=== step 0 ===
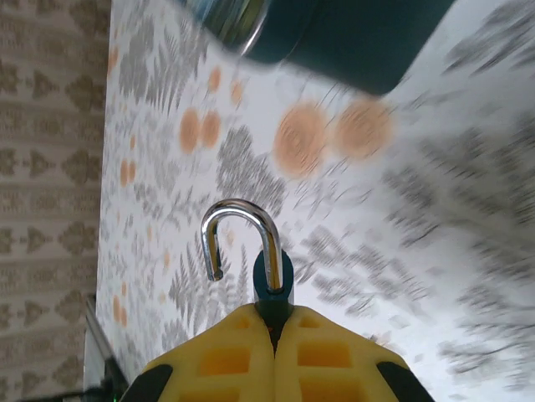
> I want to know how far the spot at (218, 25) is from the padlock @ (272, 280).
The spot at (218, 25) and the padlock @ (272, 280) sit about 3.2 inches from each other.
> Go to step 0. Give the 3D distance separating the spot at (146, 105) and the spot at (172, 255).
A straight line from the spot at (146, 105) to the spot at (172, 255) would be 7.4 inches long.
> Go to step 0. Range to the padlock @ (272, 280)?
Relative to the camera, the padlock @ (272, 280) sits at a depth of 3.3 inches.
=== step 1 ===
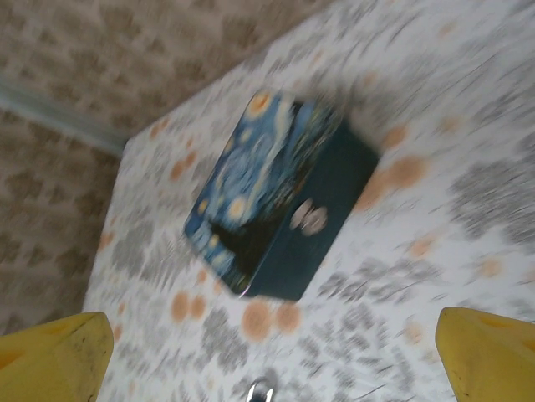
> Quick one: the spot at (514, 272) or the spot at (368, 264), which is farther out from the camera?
From the camera's viewpoint, the farther of the spot at (368, 264) and the spot at (514, 272) is the spot at (368, 264).
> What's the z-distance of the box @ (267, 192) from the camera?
The depth of the box @ (267, 192) is 10.9 inches.
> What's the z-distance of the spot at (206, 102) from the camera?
From where the picture was taken, the spot at (206, 102) is about 22.8 inches away.
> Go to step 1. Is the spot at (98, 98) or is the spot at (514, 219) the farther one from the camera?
Measured from the camera, the farther of the spot at (98, 98) and the spot at (514, 219) is the spot at (98, 98).
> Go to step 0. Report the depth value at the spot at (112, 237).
The camera depth at the spot at (112, 237) is 20.0 inches.
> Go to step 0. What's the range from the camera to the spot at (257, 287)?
The range from the camera to the spot at (257, 287) is 3.4 inches.
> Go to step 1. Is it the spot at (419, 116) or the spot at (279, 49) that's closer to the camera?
Checking the spot at (419, 116) against the spot at (279, 49), the one with less depth is the spot at (419, 116).
